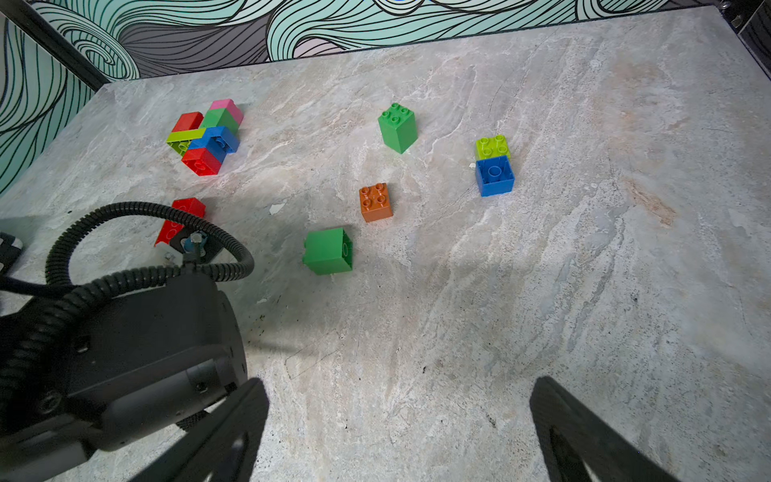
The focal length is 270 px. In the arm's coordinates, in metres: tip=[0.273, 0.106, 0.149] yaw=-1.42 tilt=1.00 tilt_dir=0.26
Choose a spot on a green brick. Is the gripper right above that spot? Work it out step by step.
Green brick: at (328, 250)
Where the gripper would land: (423, 402)
Gap right in the picture ≈ -0.086 m
Gap up in the picture ≈ 0.120 m
Picture right, in the arm's axes = (cos(yaw), sin(yaw)) = (cos(-1.42), sin(-1.42)) = (0.150, -0.989)
Picture up, in the arm's axes = (-sin(yaw), cos(yaw)) = (0.989, 0.150)
Move = gap right · picture right + gap up · picture up = -0.086 · (0.150, -0.989) + 0.120 · (0.989, 0.150) = (0.106, 0.103) m
Goal = tip + move = (0.273, 0.106) + (0.106, 0.103) = (0.379, 0.209) m
Length of the move = √(0.106² + 0.103²) = 0.148 m
Lined up (within 0.02 m)? 0.148 ≥ 0.02, so no
